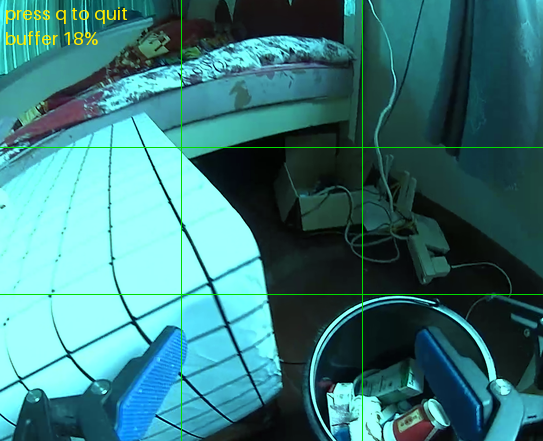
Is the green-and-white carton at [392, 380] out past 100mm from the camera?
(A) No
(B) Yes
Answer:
(B) Yes
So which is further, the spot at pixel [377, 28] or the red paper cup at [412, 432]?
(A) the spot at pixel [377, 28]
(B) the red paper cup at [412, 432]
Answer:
(A) the spot at pixel [377, 28]
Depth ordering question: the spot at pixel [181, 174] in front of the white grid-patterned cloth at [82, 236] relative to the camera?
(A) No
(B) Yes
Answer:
(A) No
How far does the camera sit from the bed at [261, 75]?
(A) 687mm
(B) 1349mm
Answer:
(A) 687mm
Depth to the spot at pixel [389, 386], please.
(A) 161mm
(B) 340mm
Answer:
(B) 340mm
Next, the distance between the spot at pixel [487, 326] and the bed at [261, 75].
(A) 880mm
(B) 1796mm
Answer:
(A) 880mm
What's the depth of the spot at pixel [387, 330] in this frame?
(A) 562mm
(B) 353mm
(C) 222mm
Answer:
(B) 353mm
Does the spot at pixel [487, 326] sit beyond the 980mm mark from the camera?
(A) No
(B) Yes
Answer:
(A) No
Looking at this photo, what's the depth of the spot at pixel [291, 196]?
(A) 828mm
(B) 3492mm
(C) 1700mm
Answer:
(A) 828mm
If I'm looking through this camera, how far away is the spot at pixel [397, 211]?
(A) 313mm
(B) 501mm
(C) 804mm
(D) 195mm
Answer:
(C) 804mm
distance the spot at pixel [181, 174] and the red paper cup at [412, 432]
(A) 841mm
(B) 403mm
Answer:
(B) 403mm
